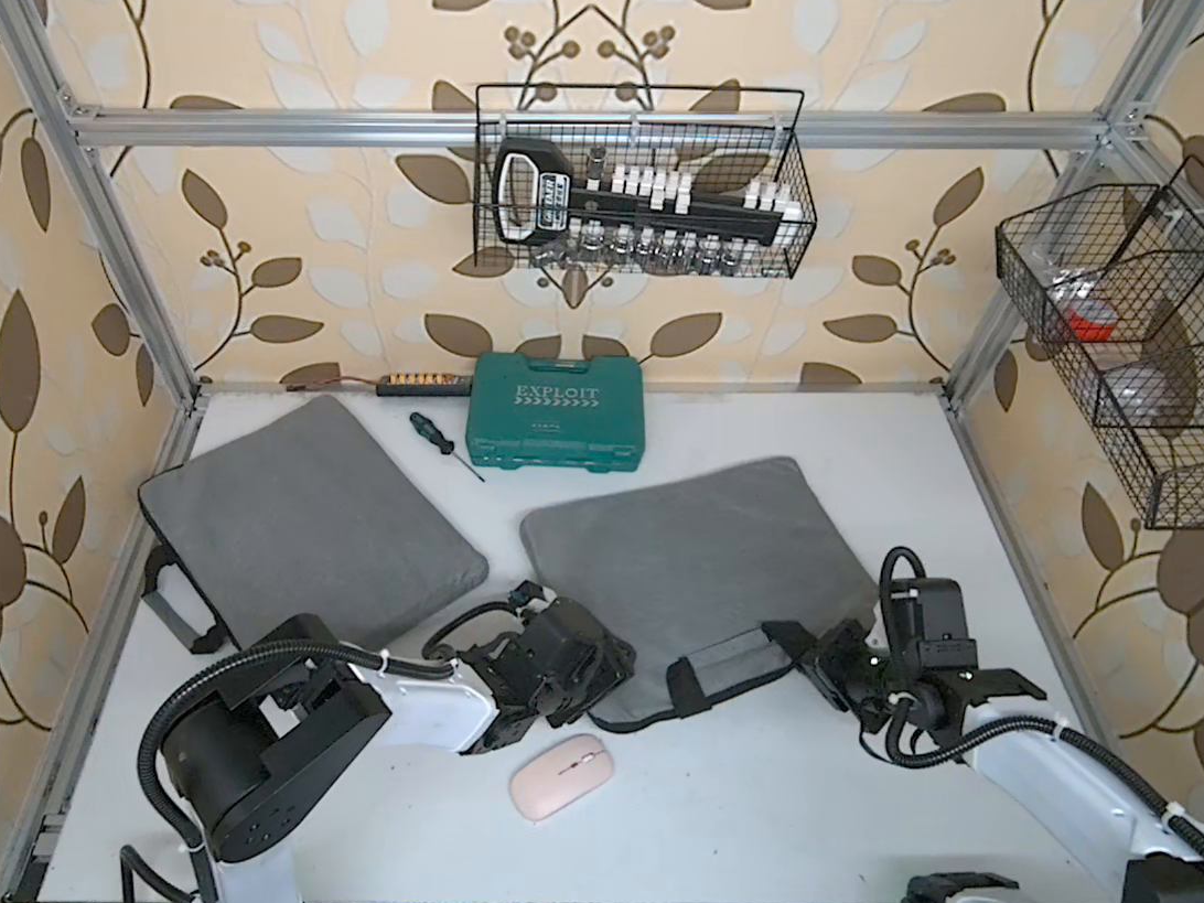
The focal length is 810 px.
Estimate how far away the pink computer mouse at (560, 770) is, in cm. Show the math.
Actual span ~ 12.2 cm
Edges: (510, 797), (611, 744)
Span in pixels = sqrt((611 - 510)**2 + (797 - 744)**2) = 114 px
Distance = focal length * actual span / span in pixels = 810 * 12.2 / 114 = 86.7 cm
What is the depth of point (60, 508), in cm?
96.4
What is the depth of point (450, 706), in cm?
60.8
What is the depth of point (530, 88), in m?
0.92
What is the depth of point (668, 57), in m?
0.89
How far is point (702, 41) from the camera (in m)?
0.88
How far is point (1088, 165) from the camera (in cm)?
95.5
